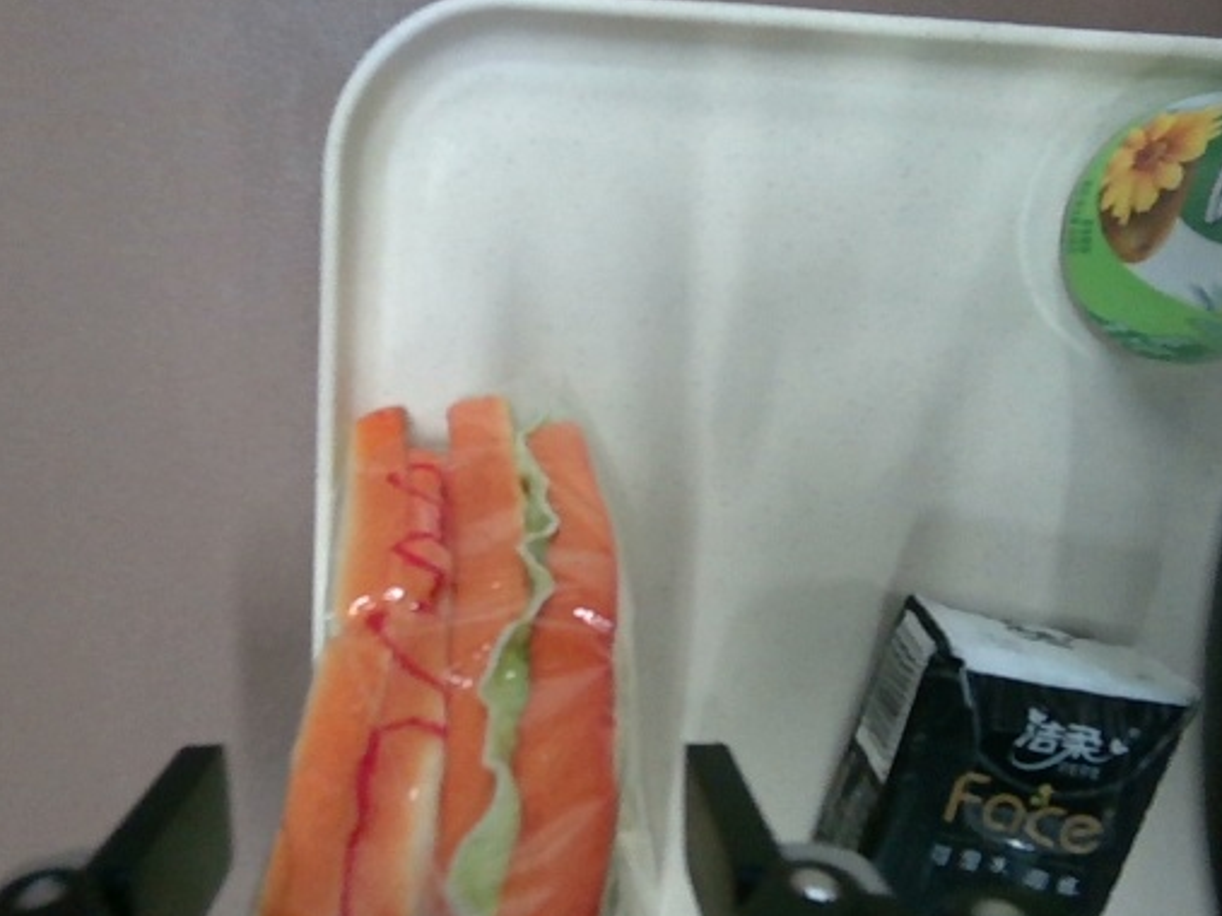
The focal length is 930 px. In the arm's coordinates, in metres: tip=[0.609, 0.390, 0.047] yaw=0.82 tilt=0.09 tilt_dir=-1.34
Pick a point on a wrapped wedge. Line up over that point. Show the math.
Wrapped wedge: at (449, 832)
Where the gripper would land: (463, 766)
Gap right in the image ≈ 0.002 m
Gap up in the image ≈ 0.011 m, after correcting for the viewing angle (in raw pixels, the point is below the landing spot)
Image right, in the arm's axes = (cos(yaw), sin(yaw)) = (cos(0.82), sin(0.82)) = (0.682, 0.731)
Image up, in the arm's axes = (-sin(yaw), cos(yaw)) = (-0.731, 0.682)
Move = gap right * image right + gap up * image up = 0.002 * (0.682, 0.731) + 0.011 * (-0.731, 0.682) = (-0.007, 0.009) m
Goal = tip + move = (0.609, 0.390) + (-0.007, 0.009) = (0.602, 0.399) m
Distance to move = sqrt((-0.007)^2 + 0.009^2) = 0.011 m
Lined up to begin with (within 0.02 m)? 0.011 < 0.02, so yes
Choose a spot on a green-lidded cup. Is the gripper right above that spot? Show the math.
Green-lidded cup: at (1175, 227)
Where the gripper would land: (463, 766)
Gap right in the image ≈ 0.120 m
Gap up in the image ≈ 0.086 m
Image right, in the arm's axes = (cos(yaw), sin(yaw)) = (cos(0.82), sin(0.82)) = (0.682, 0.731)
Image up, in the arm's axes = (-sin(yaw), cos(yaw)) = (-0.731, 0.682)
Move = gap right * image right + gap up * image up = 0.120 * (0.682, 0.731) + 0.086 * (-0.731, 0.682) = (0.019, 0.146) m
Goal = tip + move = (0.609, 0.390) + (0.019, 0.146) = (0.628, 0.536) m
Distance to move = sqrt(0.019^2 + 0.146^2) = 0.147 m
Lined up (within 0.02 m)? 0.147 >= 0.02, so no
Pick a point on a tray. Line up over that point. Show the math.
Tray: at (750, 227)
Where the gripper would land: (463, 766)
Gap right in the image ≈ 0.055 m
Gap up in the image ≈ 0.089 m
Image right, in the arm's axes = (cos(yaw), sin(yaw)) = (cos(0.82), sin(0.82)) = (0.682, 0.731)
Image up, in the arm's axes = (-sin(yaw), cos(yaw)) = (-0.731, 0.682)
Move = gap right * image right + gap up * image up = 0.055 * (0.682, 0.731) + 0.089 * (-0.731, 0.682) = (-0.028, 0.101) m
Goal = tip + move = (0.609, 0.390) + (-0.028, 0.101) = (0.581, 0.491) m
Distance to move = sqrt((-0.028)^2 + 0.101^2) = 0.105 m
Lined up to begin with (within 0.02 m)? 0.105 >= 0.02, so no
